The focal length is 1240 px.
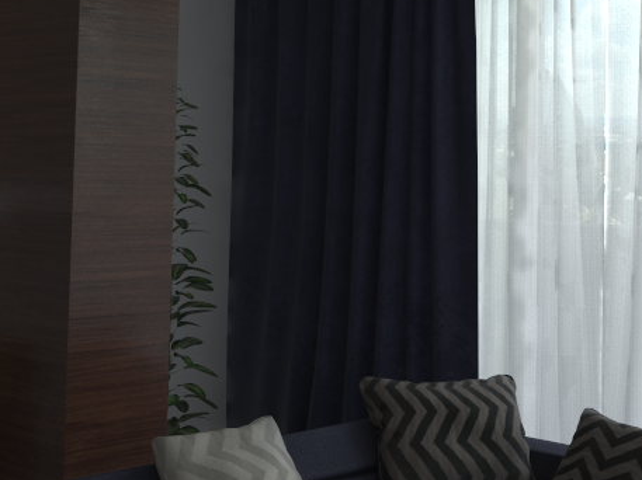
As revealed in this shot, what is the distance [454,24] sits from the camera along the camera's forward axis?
5397mm

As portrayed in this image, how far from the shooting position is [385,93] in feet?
18.7

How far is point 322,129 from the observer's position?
598 centimetres

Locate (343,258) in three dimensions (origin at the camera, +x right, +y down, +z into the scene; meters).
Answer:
(0.11, 0.09, 5.90)

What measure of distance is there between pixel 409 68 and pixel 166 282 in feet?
5.00

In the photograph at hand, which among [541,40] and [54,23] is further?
[541,40]

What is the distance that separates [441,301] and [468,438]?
1210 millimetres

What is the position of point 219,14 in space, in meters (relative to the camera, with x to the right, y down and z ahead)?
(-0.52, -1.15, 6.31)

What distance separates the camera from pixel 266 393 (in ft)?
20.6

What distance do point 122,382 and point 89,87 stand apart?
1110 millimetres

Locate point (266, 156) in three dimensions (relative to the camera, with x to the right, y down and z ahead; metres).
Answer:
(-0.27, -0.42, 6.27)

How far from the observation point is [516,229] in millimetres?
5205

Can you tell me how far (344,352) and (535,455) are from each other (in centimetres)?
168

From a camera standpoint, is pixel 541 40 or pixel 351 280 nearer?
pixel 541 40

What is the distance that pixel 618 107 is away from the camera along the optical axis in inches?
191

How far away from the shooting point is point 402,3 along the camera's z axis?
218 inches

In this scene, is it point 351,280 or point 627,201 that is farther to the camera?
point 351,280

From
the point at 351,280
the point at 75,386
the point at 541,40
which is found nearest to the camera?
the point at 75,386

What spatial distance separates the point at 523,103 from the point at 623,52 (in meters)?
0.52

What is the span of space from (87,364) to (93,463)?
1.20ft

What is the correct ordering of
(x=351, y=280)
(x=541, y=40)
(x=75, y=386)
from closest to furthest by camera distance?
(x=75, y=386), (x=541, y=40), (x=351, y=280)

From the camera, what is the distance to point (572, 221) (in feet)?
16.6

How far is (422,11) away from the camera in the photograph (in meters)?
5.48
